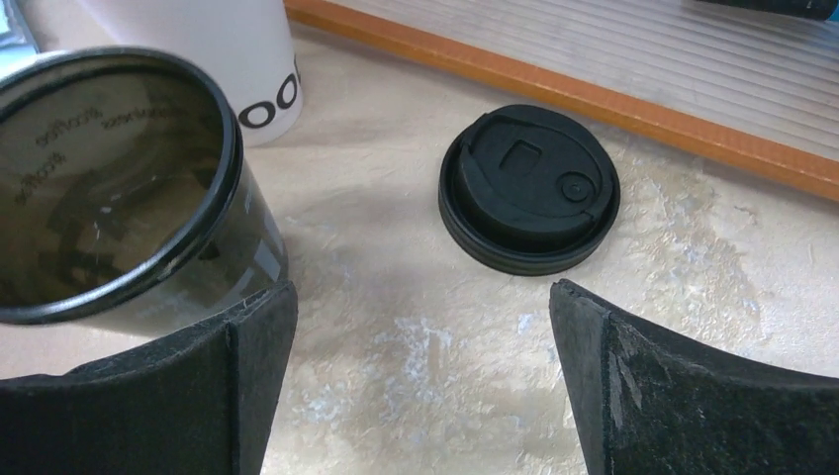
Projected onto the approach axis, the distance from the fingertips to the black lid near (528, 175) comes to 0.067 m.
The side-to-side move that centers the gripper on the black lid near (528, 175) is 0.048 m to the right.
